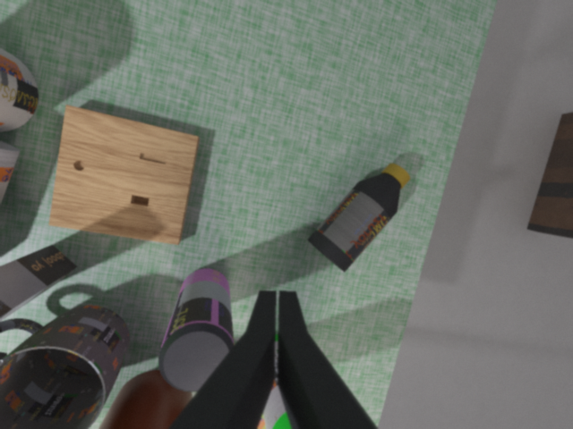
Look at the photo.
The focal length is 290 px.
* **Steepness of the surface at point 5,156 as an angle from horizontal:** 80°
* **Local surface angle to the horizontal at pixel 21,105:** 90°
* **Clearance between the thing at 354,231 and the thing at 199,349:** 0.101 m
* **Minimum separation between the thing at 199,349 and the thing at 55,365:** 0.061 m
